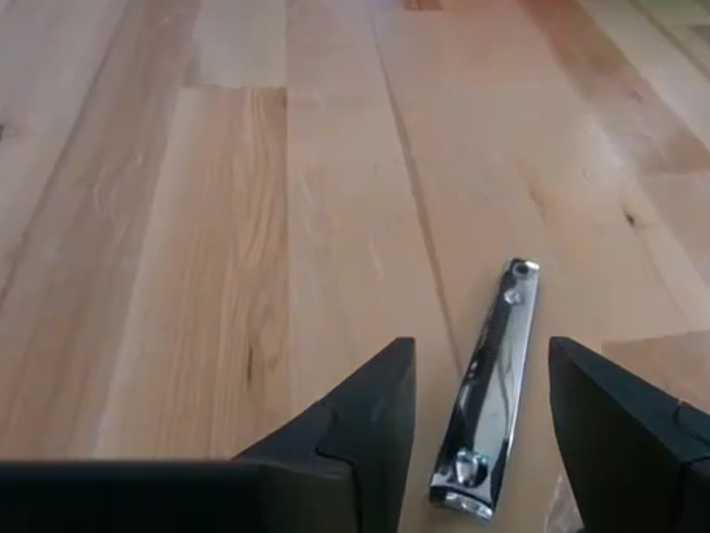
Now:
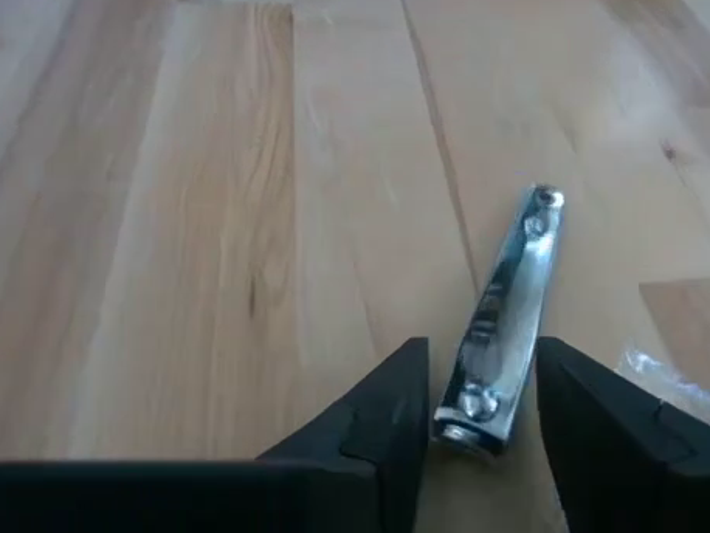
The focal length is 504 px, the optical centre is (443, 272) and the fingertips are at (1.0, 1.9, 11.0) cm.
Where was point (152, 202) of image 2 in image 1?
[158, 276]
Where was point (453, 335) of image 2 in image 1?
[442, 412]
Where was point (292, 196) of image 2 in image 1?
[286, 268]
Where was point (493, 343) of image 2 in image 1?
[481, 408]
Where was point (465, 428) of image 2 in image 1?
[457, 493]
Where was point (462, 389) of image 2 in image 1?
[454, 457]
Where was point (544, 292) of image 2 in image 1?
[525, 361]
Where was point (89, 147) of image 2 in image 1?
[101, 227]
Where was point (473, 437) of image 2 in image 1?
[465, 502]
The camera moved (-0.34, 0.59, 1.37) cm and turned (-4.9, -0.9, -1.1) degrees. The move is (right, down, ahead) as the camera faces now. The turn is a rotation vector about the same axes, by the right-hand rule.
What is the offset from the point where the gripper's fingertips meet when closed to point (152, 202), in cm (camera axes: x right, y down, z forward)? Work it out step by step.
In image 1: (158, 276)
Lens distortion: small
With the camera's turn undone = (158, 276) rotated by (4.9, 0.9, 1.1) degrees = (168, 228)
Shift in y = 228 − 202 = 26 px
Pixels from centre = 228 − 272 = -44 px
Depth = (focal length × move down − pixels from centre × move ahead) ÷ shift = (504 × 0.59 − (-44) × 1.37) ÷ 26 = (297.36 − (-60.28)) ÷ 26 = 357.64 ÷ 26 = 13.8 cm
Right of the camera = (x − centre x) × depth ÷ focal length = (152 − 443) × 13.8 ÷ 504 = -8.0 cm
Down from the camera = (y − centre y) × depth ÷ focal length = (202 − 272) × 13.8 ÷ 504 = -1.9 cm
From the fingertips = (right, down, depth) − fingertips = (-8.0, -1.9, 13.8) − (1.0, 1.9, 11.0) = (-9.0, -3.8, 2.8) cm
Between the fingers? no
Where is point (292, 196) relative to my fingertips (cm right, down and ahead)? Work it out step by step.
In image 1: (286, 268)
Lens distortion: small
With the camera's turn undone = (286, 268) rotated by (4.9, 0.9, 1.1) degrees = (294, 222)
Shift in y = 222 − 196 = 26 px
Pixels from centre = 222 − 272 = -50 px
Depth = (focal length × move down − pixels from centre × move ahead) ÷ shift = (504 × 0.59 − (-50) × 1.37) ÷ 26 = (297.36 − (-68.5)) ÷ 26 = 365.86 ÷ 26 = 14.1 cm
Right of the camera = (x − centre x) × depth ÷ focal length = (292 − 443) × 14.1 ÷ 504 = -4.2 cm
Down from the camera = (y − centre y) × depth ÷ focal length = (196 − 272) × 14.1 ÷ 504 = -2.1 cm
From the fingertips = (right, down, depth) − fingertips = (-4.2, -2.1, 14.1) − (1.0, 1.9, 11.0) = (-5.2, -4.0, 3.1) cm
Between the fingers? no
